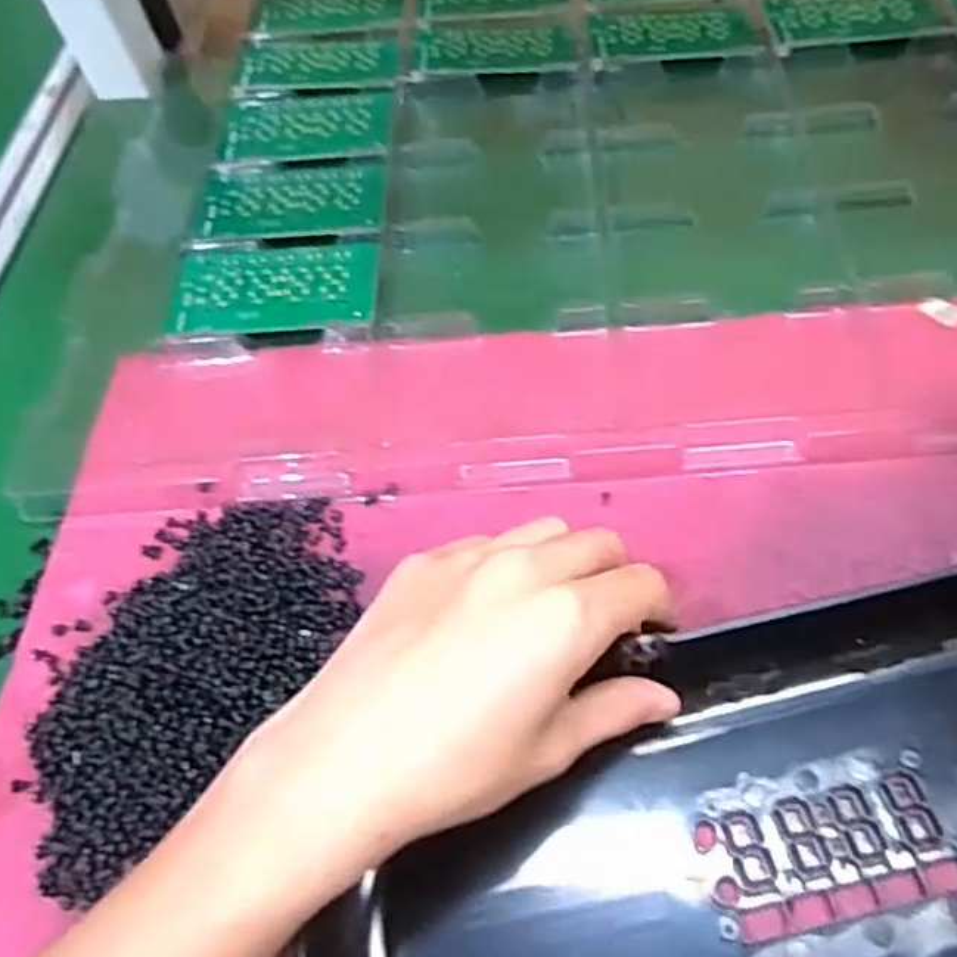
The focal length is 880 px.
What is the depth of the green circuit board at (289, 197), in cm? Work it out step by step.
Opposite edges: (197, 208), (385, 196)
True span ≈ 11.0 cm
Span in pixels = √((385 − 197)² + (208 − 196)²) = 188 px
Distance from the camera = focal length × true span ÷ span in pixels = 880 × 11.0 ÷ 188 = 51.5 cm
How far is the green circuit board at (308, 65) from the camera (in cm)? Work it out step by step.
Opposite edges: (237, 67), (400, 63)
True span ≈ 11.0 cm
Span in pixels = √((400 − 237)² + (67 − 63)²) = 163 px
Distance from the camera = focal length × true span ÷ span in pixels = 880 × 11.0 ÷ 163 = 59.4 cm
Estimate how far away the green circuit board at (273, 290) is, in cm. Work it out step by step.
Opposite edges: (174, 295), (378, 285)
True span ≈ 10.9 cm
Span in pixels = √((378 − 174)² + (295 − 285)²) = 204 px
Distance from the camera = focal length × true span ÷ span in pixels = 880 × 10.9 ÷ 204 = 47.0 cm
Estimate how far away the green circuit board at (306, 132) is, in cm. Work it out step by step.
Opposite edges: (222, 134), (393, 124)
True span ≈ 10.7 cm
Span in pixels = √((393 − 222)² + (134 − 124)²) = 171 px
Distance from the camera = focal length × true span ÷ span in pixels = 880 × 10.7 ÷ 171 = 55.1 cm
